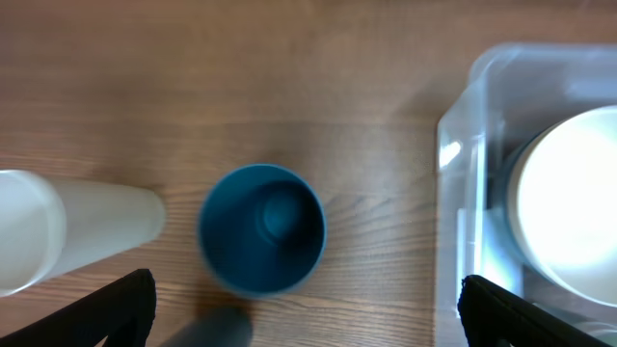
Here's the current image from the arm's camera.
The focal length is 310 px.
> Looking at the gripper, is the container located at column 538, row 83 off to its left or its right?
right
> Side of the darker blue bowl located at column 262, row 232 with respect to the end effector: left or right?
left
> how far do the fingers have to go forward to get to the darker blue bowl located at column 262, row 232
around 22.5 centimeters
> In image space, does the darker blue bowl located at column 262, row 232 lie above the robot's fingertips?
yep
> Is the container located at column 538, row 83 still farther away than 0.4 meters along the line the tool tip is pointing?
nope
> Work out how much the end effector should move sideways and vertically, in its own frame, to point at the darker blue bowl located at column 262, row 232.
left: 5.4 centimeters and down: 14.8 centimeters
